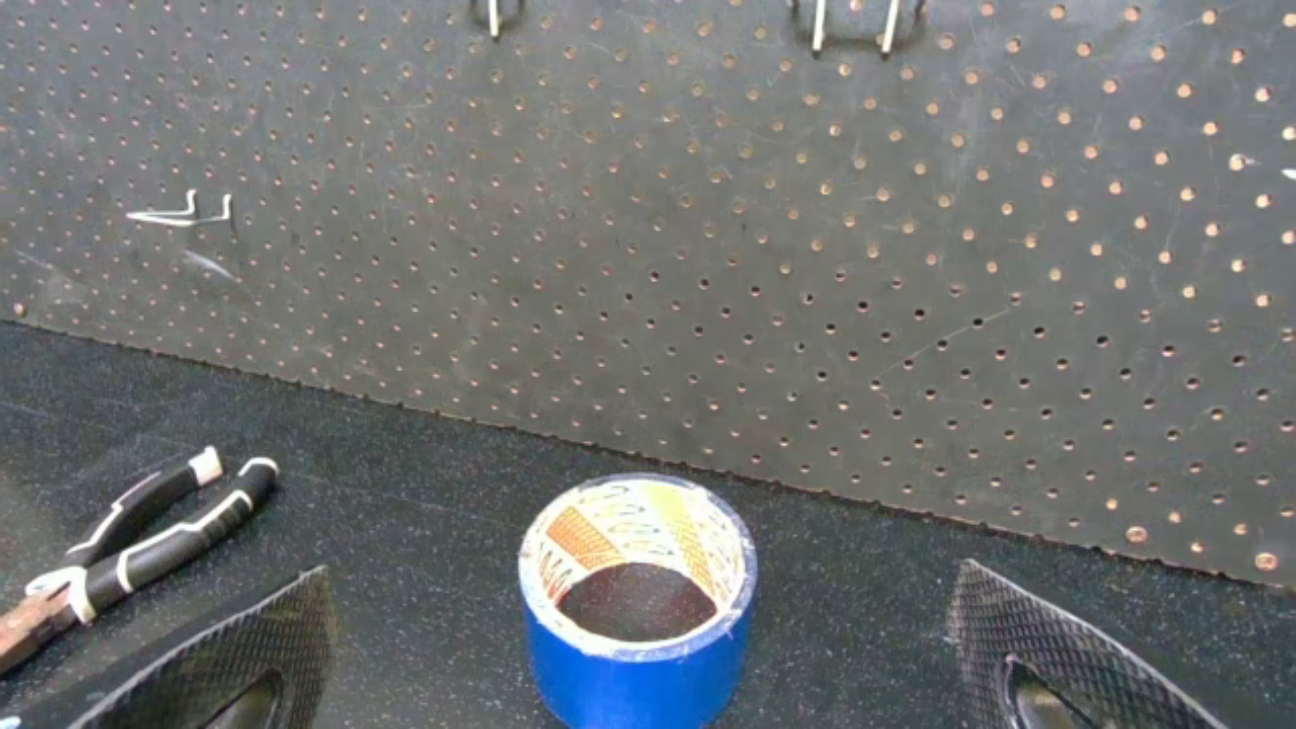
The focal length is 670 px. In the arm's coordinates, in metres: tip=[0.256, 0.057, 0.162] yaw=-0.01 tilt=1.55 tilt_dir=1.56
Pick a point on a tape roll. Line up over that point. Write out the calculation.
Tape roll: pixel (636, 596)
Spot straight below the gripper: below the picture
Gap right in the picture: about 0.000 m
Gap up in the picture: about 0.133 m
Picture right, in the arm's axes = (cos(yaw), sin(yaw)) = (cos(-0.01), sin(-0.01)) = (1.000, -0.010)
Picture up, in the arm's axes = (-sin(yaw), cos(yaw)) = (0.010, 1.000)
Move = gap right * picture right + gap up * picture up = 0.000 * (1.000, -0.010) + 0.133 * (0.010, 1.000) = (0.001, 0.133) m
Target = tip + move = (0.256, 0.057) + (0.001, 0.133) = (0.257, 0.190) m
Length of the move = sqrt(0.001^2 + 0.133^2) = 0.133 m
Lined up before moving (within 0.02 m)? 0.133 >= 0.02, so no
